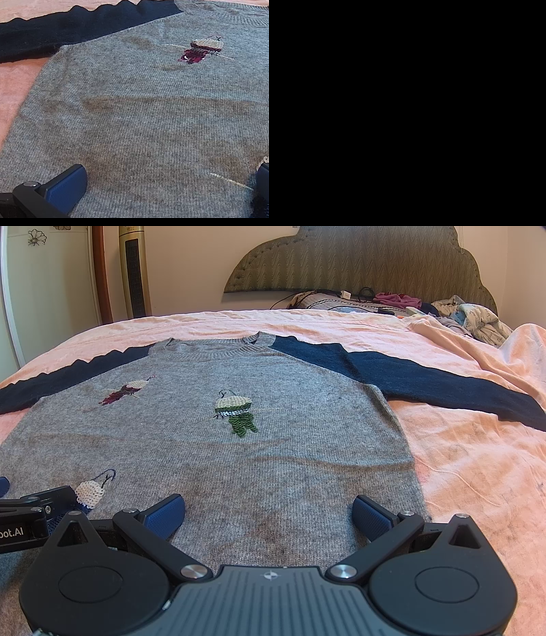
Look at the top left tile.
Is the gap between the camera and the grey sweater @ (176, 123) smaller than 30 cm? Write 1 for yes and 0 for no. 1
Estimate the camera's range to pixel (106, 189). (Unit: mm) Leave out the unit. 141
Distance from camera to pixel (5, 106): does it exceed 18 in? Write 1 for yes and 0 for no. 0
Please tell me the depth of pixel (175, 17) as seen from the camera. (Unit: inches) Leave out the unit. 13.0
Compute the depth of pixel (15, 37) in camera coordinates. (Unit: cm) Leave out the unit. 30.8
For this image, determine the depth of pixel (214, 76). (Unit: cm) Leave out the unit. 21.8
